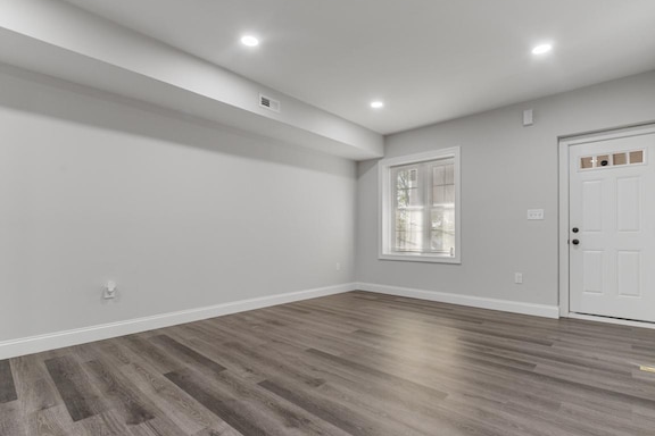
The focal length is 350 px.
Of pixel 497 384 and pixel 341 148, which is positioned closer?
pixel 497 384

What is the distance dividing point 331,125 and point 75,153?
294cm

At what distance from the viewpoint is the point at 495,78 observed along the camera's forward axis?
373cm

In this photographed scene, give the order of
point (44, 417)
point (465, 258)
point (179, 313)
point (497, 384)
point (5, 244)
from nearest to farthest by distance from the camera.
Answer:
point (44, 417), point (497, 384), point (5, 244), point (179, 313), point (465, 258)

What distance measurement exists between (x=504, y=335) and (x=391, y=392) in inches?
69.2

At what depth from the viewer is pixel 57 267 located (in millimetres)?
2957

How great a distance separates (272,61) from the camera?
340 centimetres

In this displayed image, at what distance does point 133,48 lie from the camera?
2903 millimetres

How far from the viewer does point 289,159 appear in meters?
5.03

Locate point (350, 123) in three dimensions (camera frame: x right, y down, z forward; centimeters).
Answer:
(35, -141, 516)

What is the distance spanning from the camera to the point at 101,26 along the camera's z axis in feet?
8.94

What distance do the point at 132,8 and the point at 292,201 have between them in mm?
2923

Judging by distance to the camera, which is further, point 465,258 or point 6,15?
point 465,258

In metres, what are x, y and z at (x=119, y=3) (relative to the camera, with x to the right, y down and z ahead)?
(-1.53, -1.58, 2.58)

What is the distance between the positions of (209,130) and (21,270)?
225 cm

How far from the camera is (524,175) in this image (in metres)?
4.34

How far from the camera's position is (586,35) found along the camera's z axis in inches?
116

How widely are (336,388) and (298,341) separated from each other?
1.02 m

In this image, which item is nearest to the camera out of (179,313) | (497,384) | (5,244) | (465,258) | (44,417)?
(44,417)

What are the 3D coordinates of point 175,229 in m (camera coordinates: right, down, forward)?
(-1.65, 0.13, 3.76)

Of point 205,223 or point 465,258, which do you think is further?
point 465,258

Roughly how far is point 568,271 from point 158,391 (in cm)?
434

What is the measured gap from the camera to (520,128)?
439cm
